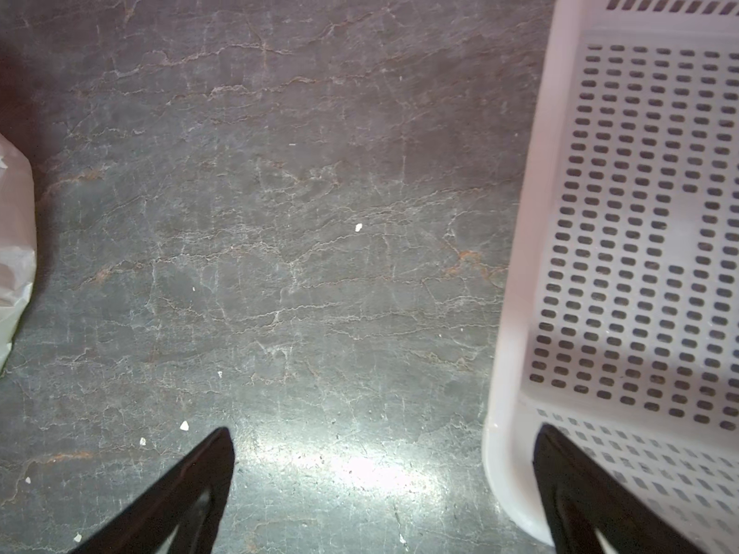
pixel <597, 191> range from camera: 9.2 inches
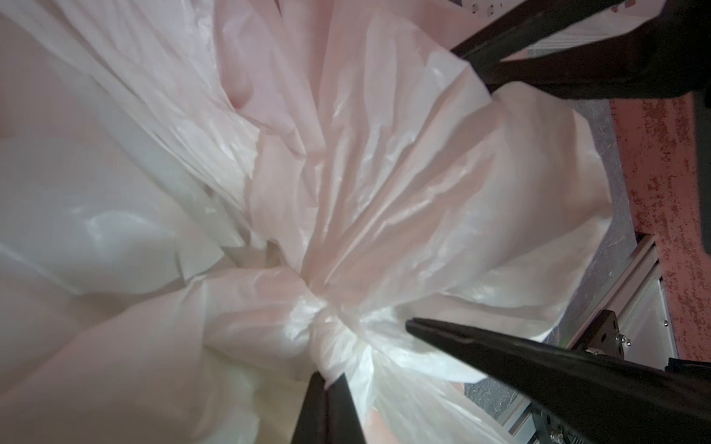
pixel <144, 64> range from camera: 2.8 inches
